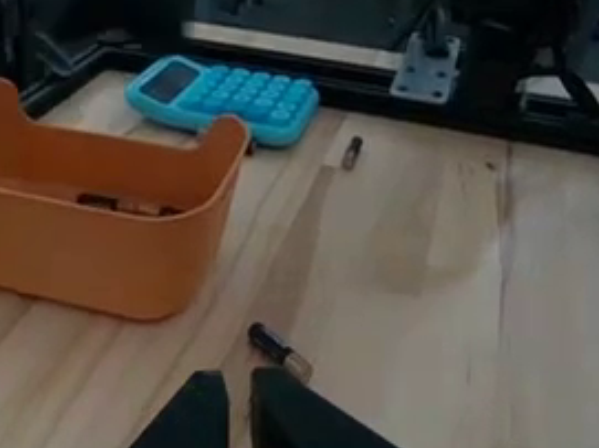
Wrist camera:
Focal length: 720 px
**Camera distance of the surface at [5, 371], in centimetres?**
35.0 centimetres

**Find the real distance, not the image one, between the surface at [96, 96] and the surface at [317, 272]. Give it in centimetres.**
31.6 centimetres

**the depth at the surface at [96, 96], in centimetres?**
65.6 centimetres

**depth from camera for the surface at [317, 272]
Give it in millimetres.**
463 millimetres

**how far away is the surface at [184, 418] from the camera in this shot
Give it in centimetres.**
8.4 centimetres

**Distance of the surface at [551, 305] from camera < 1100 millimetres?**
yes

